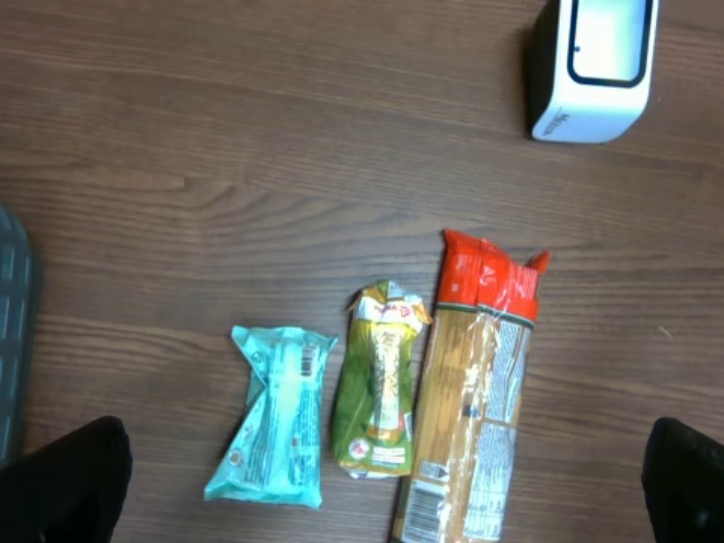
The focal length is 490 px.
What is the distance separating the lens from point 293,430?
34.7 cm

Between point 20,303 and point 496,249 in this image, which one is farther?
point 496,249

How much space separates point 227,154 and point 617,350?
1.253 ft

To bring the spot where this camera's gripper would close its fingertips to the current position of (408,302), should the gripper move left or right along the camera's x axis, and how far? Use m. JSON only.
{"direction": "right", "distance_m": 0.032}

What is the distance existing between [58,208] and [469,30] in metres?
0.40

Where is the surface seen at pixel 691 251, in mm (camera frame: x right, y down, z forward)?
(318, -20, 459)

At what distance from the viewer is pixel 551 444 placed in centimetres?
40.5

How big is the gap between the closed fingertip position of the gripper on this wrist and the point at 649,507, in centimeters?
5.2

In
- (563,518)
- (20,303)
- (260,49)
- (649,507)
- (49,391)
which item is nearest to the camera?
(649,507)

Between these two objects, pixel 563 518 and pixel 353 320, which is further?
pixel 563 518

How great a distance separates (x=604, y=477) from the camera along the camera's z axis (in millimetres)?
406

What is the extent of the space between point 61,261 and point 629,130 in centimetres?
52.2

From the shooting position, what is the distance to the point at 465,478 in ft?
1.14

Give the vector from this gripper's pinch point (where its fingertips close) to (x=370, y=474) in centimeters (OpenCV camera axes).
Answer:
(0.4, 11.3, 25.8)

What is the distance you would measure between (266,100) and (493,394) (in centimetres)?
30.9

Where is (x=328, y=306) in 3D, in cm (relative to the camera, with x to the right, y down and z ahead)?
(-2.7, 2.9, 40.2)

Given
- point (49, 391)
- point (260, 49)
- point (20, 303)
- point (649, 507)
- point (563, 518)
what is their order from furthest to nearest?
1. point (260, 49)
2. point (563, 518)
3. point (49, 391)
4. point (20, 303)
5. point (649, 507)

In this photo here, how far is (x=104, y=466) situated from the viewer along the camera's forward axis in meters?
0.09

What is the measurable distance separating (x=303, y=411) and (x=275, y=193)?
0.588ft

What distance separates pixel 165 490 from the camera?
36.2cm

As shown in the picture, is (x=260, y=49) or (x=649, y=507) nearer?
(x=649, y=507)

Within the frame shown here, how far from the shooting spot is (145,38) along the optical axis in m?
0.42

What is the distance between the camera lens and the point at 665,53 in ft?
1.63

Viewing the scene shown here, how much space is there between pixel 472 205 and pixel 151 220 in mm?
271

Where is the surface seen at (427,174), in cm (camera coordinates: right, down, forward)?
(5.9, -8.7, 43.6)

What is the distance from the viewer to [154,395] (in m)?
0.37

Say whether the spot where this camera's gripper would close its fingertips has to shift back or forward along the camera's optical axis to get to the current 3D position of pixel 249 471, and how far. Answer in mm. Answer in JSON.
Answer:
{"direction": "forward", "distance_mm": 244}
